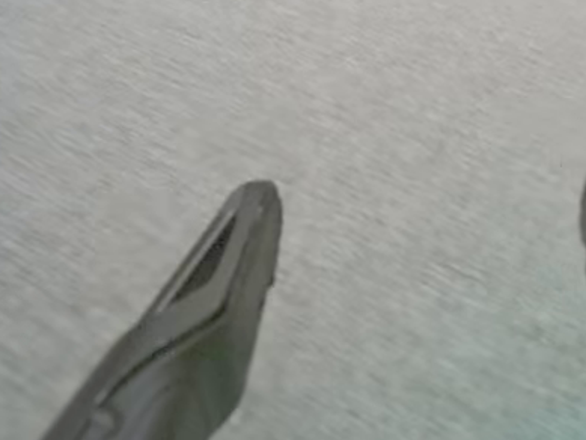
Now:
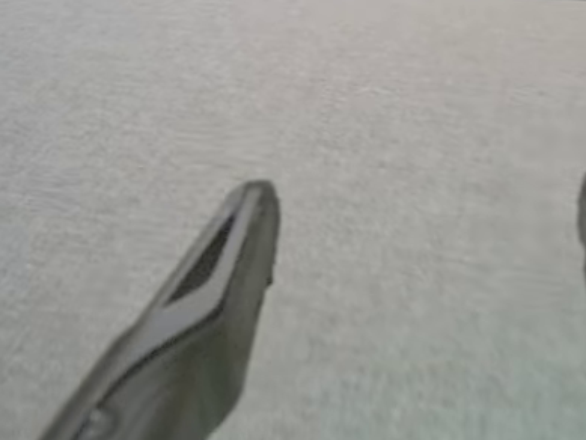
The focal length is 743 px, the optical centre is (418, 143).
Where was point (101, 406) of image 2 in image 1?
on the gripper
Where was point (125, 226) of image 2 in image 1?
[94, 345]
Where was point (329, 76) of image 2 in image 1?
[470, 125]
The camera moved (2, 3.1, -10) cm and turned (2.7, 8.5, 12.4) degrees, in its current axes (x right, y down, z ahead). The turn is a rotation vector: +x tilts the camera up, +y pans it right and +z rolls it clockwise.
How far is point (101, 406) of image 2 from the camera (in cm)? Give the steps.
In image 1: it moves with the camera, so can't triangulate
Depth by eye ≈ 7.1 cm
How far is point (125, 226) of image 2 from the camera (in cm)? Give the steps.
In image 1: (94, 345)
Lens distortion: small
With the camera's turn undone = (94, 345) rotated by (-2.7, -8.5, -12.4) degrees = (8, 484)
Disparity in y = 484 − 226 = 258 px
Pixels from centre = 484 − 143 = 341 px
Depth = (focal length × move down − pixels from centre × move ahead) / disparity = (743 × 3.1 − 341 × (-10)) / 258 = (2303.3 − (-3410)) / 258 = 5713.3 / 258 = 22.1 cm
